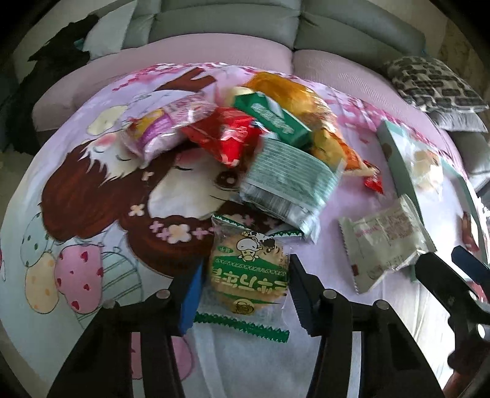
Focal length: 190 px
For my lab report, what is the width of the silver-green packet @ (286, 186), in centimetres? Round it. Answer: 6 cm.
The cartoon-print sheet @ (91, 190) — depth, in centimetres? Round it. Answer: 14 cm.
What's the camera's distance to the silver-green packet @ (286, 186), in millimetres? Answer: 124 mm.
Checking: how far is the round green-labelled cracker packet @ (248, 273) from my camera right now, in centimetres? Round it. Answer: 10 cm.
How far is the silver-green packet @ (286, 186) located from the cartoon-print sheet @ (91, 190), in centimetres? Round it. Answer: 18 cm.
